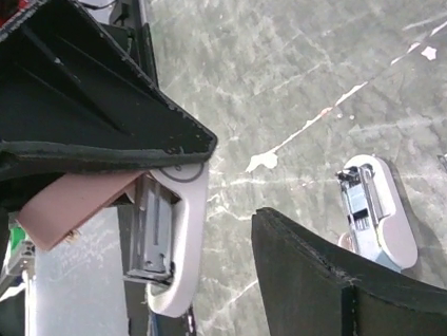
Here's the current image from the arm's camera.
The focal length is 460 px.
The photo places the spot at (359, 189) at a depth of 262mm.
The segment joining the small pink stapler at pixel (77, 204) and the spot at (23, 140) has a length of 28mm.
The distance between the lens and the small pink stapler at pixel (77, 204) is 145mm.
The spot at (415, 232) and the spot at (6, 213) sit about 201mm from each other.
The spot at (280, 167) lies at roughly 335mm from the camera.
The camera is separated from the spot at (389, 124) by 270mm.
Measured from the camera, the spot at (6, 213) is 138mm away.
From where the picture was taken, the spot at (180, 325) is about 407mm away.
